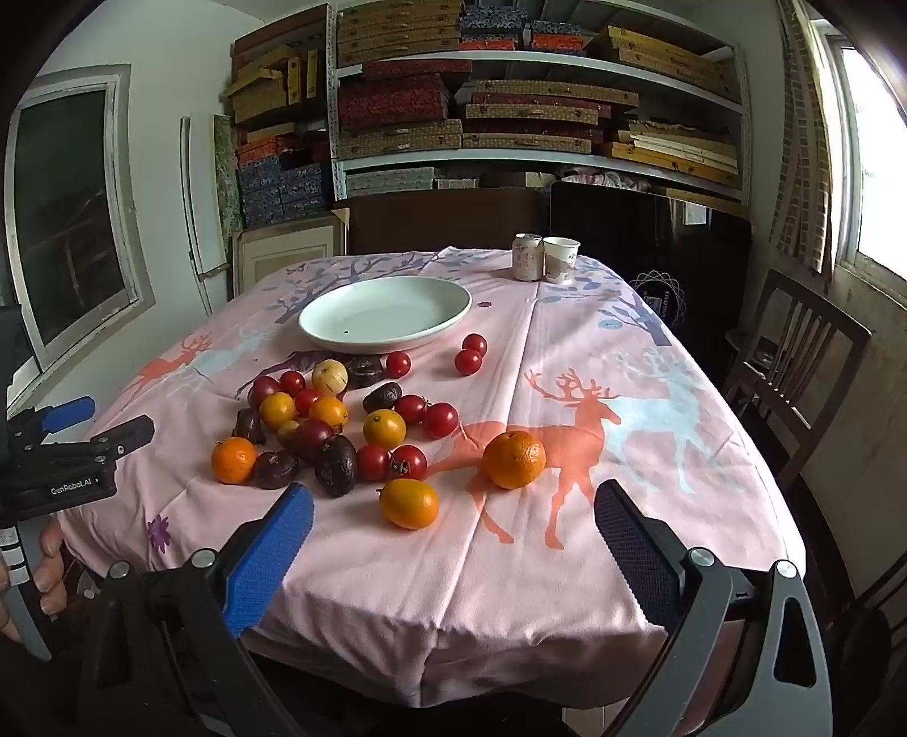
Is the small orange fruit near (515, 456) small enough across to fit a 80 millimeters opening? Yes
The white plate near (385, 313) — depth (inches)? ~21.2 inches
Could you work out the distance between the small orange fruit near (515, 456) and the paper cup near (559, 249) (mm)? ~505 millimeters
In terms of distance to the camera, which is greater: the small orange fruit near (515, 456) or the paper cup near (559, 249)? The paper cup
